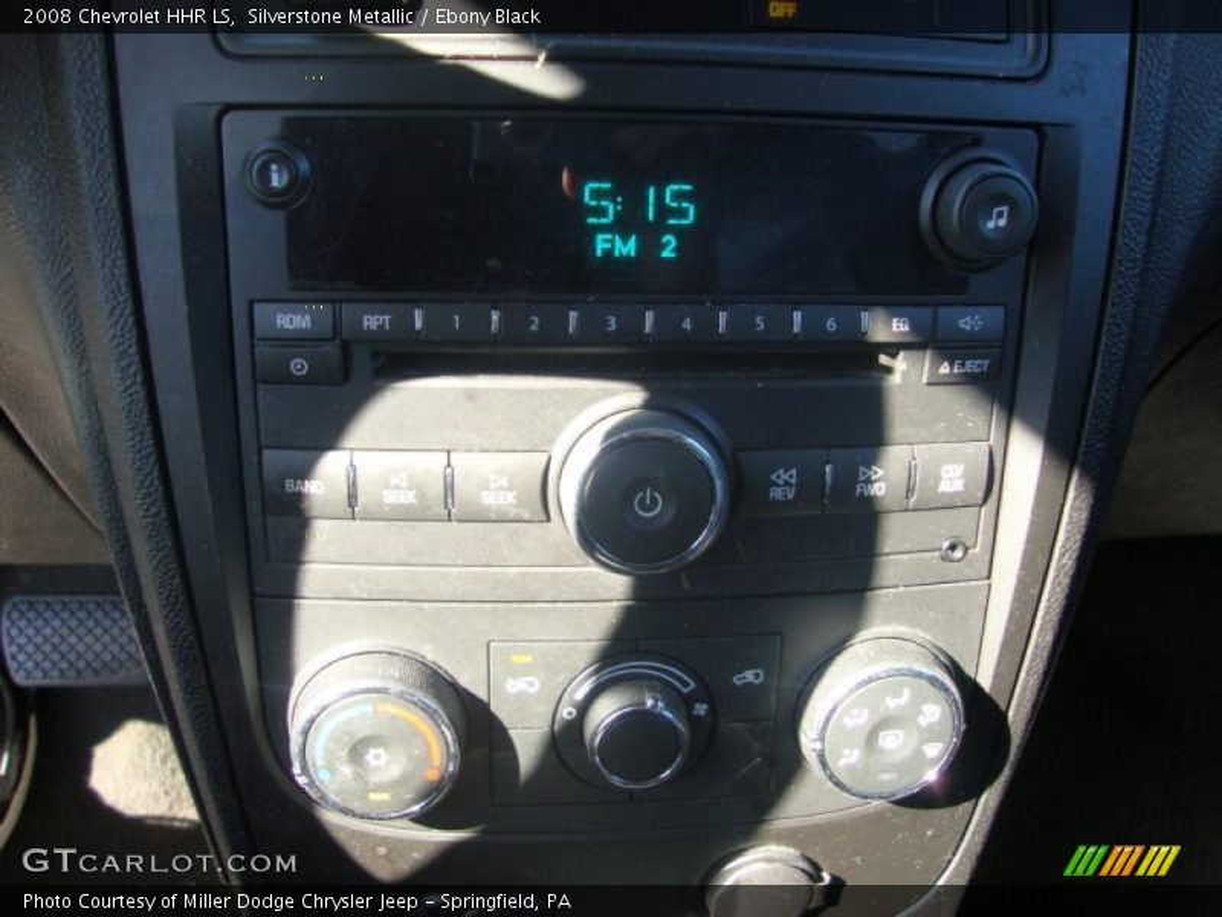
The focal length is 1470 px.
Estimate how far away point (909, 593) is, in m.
0.441
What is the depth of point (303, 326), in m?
0.396
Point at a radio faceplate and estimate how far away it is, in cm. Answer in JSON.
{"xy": [572, 332], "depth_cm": 39.7}
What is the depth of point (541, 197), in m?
0.392
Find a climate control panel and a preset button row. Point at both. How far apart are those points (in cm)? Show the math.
Climate control panel: pixel (627, 725), depth ≈ 42.3 cm
Preset button row: pixel (614, 321), depth ≈ 39.7 cm
Difference across the image ≈ 11.4 cm
Depth difference = 42.3 - 39.7 = 2.6 cm
Total distance = √(difference across the image² + depth difference²) = √(11.4² + 2.6²) = 11.7 cm
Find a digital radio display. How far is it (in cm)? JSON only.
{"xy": [613, 208], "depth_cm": 39.4}
